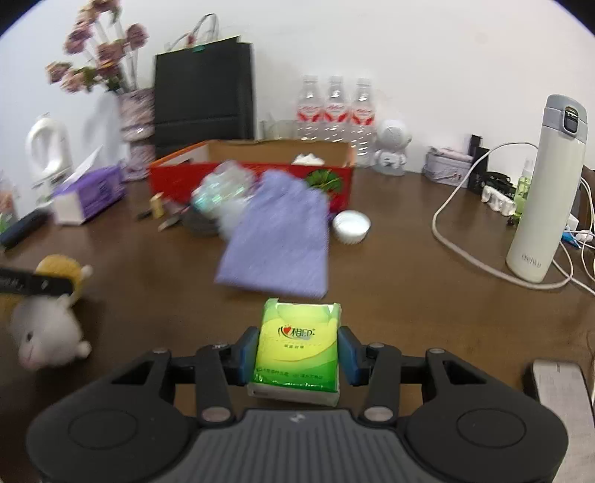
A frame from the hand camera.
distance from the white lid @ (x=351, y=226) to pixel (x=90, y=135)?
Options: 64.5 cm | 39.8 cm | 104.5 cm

104.5 cm

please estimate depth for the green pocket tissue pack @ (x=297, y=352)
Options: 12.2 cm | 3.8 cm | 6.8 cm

12.2 cm

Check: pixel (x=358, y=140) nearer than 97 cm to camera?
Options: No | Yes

Yes

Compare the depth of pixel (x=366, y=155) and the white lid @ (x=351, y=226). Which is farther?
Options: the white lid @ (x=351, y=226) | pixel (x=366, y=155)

pixel (x=366, y=155)

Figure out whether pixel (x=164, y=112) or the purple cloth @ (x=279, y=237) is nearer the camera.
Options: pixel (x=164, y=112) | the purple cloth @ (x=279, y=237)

the purple cloth @ (x=279, y=237)

